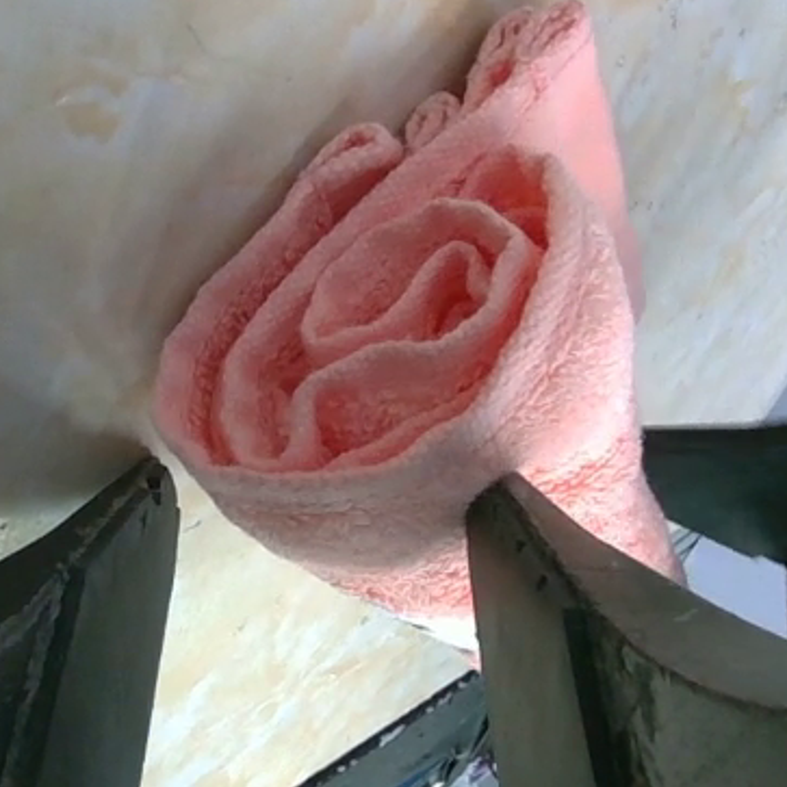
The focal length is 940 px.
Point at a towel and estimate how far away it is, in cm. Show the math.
Position in the image: (397, 356)
Endpoints: (154, 400), (637, 304)
Size in pixels = √((637 - 154)² + (400 - 304)²) = 492 px
True size ≈ 7.0 cm
Depth = focal length × true size / size in pixels = 940 × 7.0 / 492 = 13.4 cm
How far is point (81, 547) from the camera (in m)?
0.10
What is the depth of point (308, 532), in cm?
13.2
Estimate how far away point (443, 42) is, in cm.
14.3
